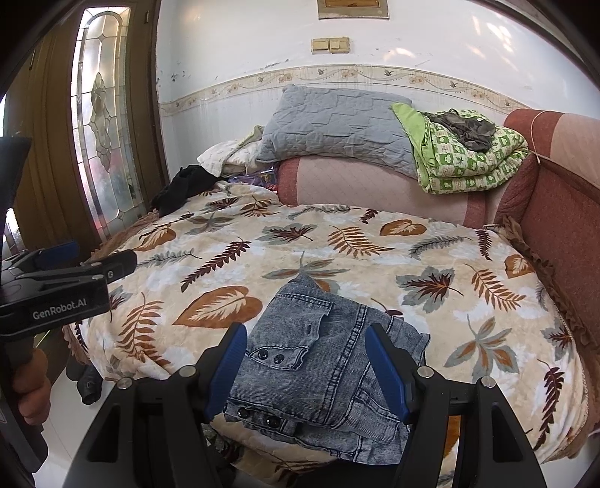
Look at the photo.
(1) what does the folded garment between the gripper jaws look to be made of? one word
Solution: Denim
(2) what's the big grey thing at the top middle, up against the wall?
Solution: It's a large grey pillow with a quilted-looking surface.
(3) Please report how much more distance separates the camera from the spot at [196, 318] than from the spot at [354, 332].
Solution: With the spot at [354, 332] set to zero depth, the spot at [196, 318] sits at 7.5cm.
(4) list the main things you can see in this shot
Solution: There's a folded blue-grey garment, a leaf-print cover, a grey pillow, a green and white patterned cloth, a sofa, a door with decorative glass, and black and blue grippers.
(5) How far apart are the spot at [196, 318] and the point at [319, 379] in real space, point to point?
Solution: A straight line from the spot at [196, 318] to the point at [319, 379] would be 24.3cm long.
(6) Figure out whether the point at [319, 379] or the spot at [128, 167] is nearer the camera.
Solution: Looking at the spot at [128, 167] and the point at [319, 379], what sits nearer the lens is the point at [319, 379].
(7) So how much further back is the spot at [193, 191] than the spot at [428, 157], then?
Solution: The additional distance from the camera to the spot at [193, 191], beyond the spot at [428, 157], is 31.3cm.
